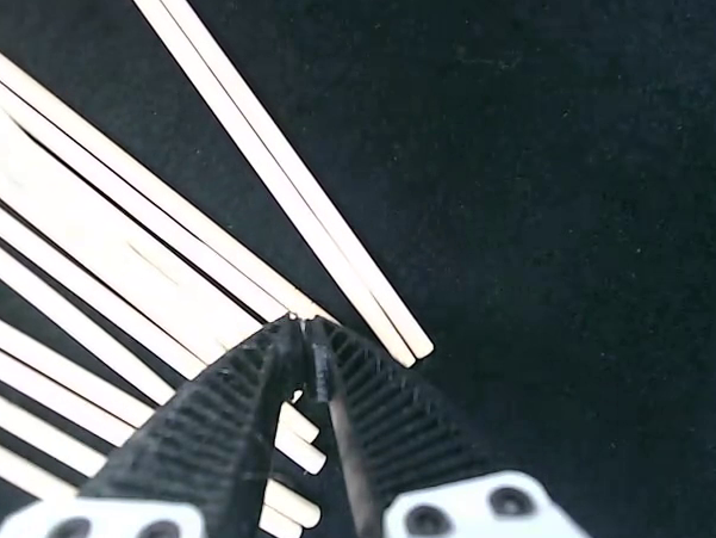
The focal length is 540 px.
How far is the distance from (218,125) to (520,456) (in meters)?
0.125

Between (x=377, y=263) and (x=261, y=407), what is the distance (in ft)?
0.199

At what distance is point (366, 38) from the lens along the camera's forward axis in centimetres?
15.2

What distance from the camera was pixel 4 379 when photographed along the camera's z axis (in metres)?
0.141

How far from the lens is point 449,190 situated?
0.153m

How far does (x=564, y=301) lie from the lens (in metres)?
0.156

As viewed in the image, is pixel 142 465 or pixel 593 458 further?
pixel 593 458

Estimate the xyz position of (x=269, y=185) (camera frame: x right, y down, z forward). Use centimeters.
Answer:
(-2.4, -2.3, 14.9)

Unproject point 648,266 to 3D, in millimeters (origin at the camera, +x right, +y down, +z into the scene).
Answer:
(83, -1, 158)

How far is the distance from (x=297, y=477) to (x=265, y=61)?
0.115m

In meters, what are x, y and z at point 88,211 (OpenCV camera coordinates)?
(-0.072, -0.015, 0.144)

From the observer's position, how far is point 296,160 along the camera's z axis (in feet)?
0.491

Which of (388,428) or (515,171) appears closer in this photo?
(388,428)

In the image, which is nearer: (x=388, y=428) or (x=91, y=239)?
(x=388, y=428)

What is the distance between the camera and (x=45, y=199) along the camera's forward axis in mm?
143

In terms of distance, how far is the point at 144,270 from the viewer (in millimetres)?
145

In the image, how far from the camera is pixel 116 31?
14.6cm

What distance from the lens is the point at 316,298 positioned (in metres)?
0.150

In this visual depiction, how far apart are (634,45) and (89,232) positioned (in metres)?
0.162

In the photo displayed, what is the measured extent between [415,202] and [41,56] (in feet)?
0.360

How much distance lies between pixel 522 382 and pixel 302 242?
73 mm
